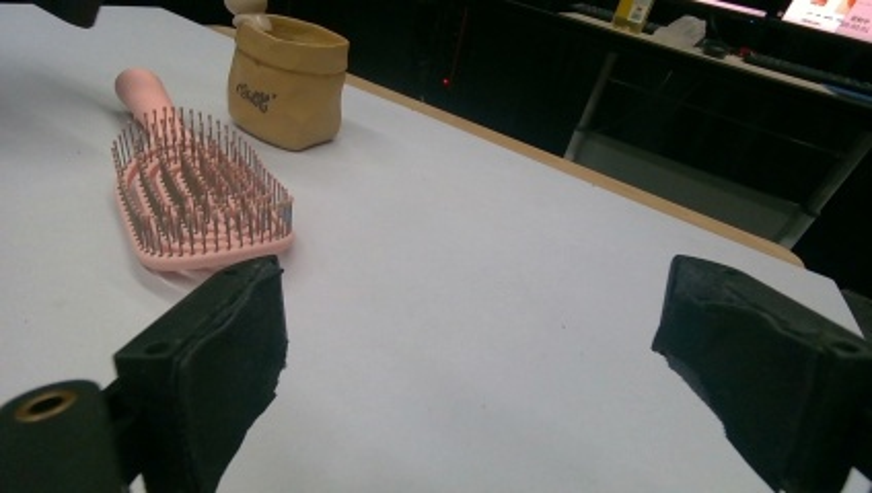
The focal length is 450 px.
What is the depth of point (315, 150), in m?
0.340
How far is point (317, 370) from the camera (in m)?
0.175
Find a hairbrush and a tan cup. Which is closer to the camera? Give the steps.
Hairbrush: pixel (204, 202), depth ≈ 21.5 cm
Tan cup: pixel (286, 81), depth ≈ 29.9 cm
Compare the depths: 21.5 < 29.9
Closer to the camera: hairbrush
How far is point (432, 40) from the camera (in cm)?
177.1
